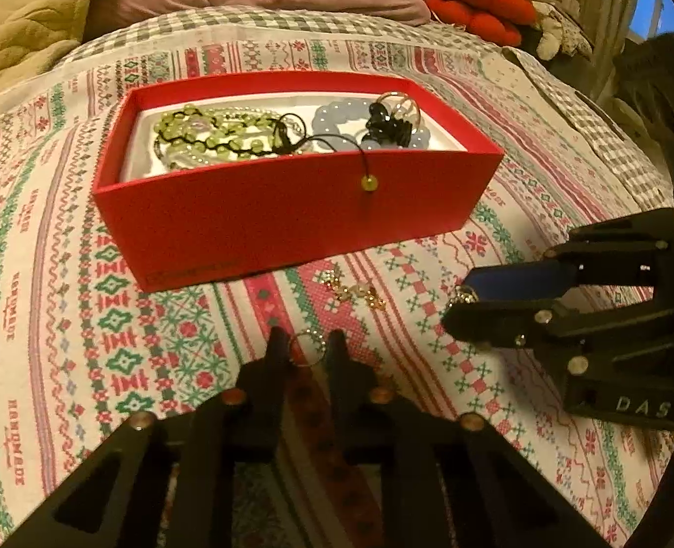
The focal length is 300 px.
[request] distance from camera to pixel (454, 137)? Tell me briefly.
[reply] Pixel (454, 137) lies at roughly 158 millimetres from the camera.
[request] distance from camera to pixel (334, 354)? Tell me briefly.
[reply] Pixel (334, 354) lies at roughly 103 millimetres from the camera.
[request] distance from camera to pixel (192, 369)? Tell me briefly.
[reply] Pixel (192, 369) lies at roughly 100 millimetres from the camera.
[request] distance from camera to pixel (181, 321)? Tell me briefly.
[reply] Pixel (181, 321) lies at roughly 109 millimetres from the camera.
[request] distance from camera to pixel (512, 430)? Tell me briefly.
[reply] Pixel (512, 430) lies at roughly 104 millimetres from the camera.
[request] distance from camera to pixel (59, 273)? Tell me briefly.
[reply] Pixel (59, 273) lies at roughly 101 millimetres from the camera.
